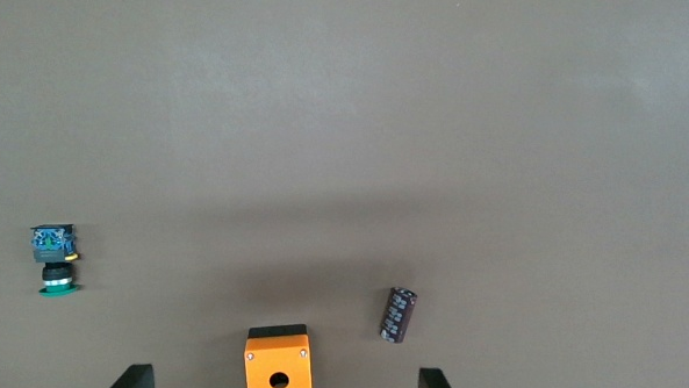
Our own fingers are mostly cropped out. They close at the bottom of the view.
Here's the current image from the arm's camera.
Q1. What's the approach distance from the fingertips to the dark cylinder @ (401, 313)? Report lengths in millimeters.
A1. I'd say 364 millimeters.

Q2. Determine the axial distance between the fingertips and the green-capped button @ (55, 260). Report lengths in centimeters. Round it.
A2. Estimated 33 centimeters.

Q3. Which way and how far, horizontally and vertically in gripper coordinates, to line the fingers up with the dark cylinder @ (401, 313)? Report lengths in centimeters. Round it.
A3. The in-plane displacement from the gripper axis to the dark cylinder @ (401, 313) amounts to 11 centimeters right and 10 centimeters down.

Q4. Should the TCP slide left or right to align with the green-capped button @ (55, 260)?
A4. My answer: left.

